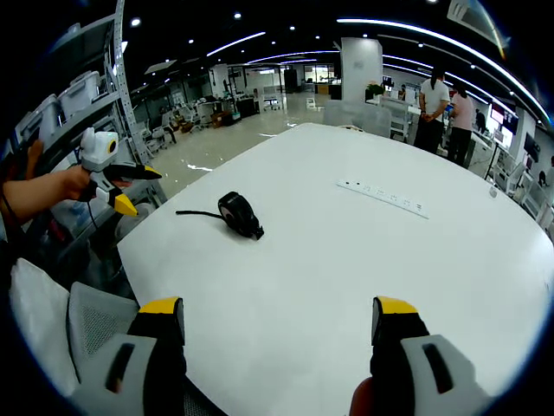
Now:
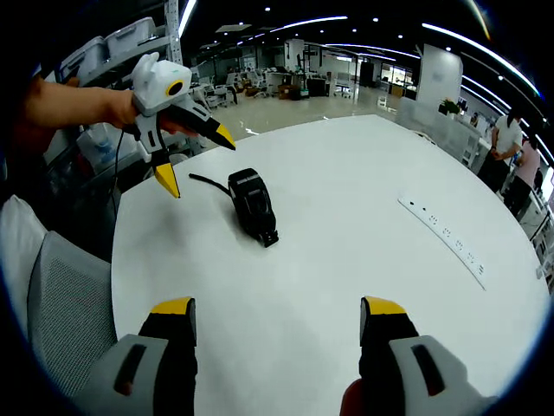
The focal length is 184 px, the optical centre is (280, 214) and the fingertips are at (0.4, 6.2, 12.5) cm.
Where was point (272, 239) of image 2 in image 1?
[260, 233]
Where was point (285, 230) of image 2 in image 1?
[268, 226]
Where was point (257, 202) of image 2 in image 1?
[246, 212]
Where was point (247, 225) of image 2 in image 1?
[241, 230]
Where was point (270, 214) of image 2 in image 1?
[254, 218]
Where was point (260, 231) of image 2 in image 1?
[250, 231]
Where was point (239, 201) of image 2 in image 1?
[234, 214]
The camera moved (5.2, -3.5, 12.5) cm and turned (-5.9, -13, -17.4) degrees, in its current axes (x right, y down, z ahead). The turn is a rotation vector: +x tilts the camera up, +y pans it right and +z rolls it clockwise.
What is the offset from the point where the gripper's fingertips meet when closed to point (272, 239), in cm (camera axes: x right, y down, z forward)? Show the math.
Match in image 1: (260, 233)
Lens distortion: small
Corrected for the turn = (260, 233) rotated by (5.9, 13, 17.4) degrees = (299, 214)
Shift in x = 299 - 272 = 27 px
Pixels from centre = 299 - 280 = 19 px
Depth = (focal length * move right - pixels from centre * move ahead) / shift = (184 * 5.2 - 19 * 12.5) / 27 = (956.8 - 237.5) / 27 = 719.3 / 27 = 26.6 cm
Right of the camera = (x - centre x) * depth / focal length = (272 - 280) * 26.6 / 184 = -1.2 cm
Down from the camera = (y - centre y) * depth / focal length = (239 - 214) * 26.6 / 184 = 3.6 cm
Offset = (right, down, depth) - fingertips = (-1.2, 3.6, 26.6) - (0.4, 6.2, 12.5) = (-1.6, -2.6, 14.1) cm
Between the fingers? no
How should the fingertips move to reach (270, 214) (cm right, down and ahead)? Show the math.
Match in image 1: (254, 218)
Lens distortion: small
Corrected for the turn = (254, 218) rotated by (5.9, 13, 17.4) degrees = (298, 198)
Shift in x = 298 - 270 = 28 px
Pixels from centre = 298 - 280 = 18 px
Depth = (focal length * move right - pixels from centre * move ahead) / shift = (184 * 5.2 - 18 * 12.5) / 28 = (956.8 - 225) / 28 = 731.8 / 28 = 26.1 cm
Right of the camera = (x - centre x) * depth / focal length = (270 - 280) * 26.1 / 184 = -1.4 cm
Down from the camera = (y - centre y) * depth / focal length = (214 - 214) * 26.1 / 184 = 0.0 cm
Offset = (right, down, depth) - fingertips = (-1.4, 0.0, 26.1) - (0.4, 6.2, 12.5) = (-1.8, -6.2, 13.6) cm
Between the fingers? no
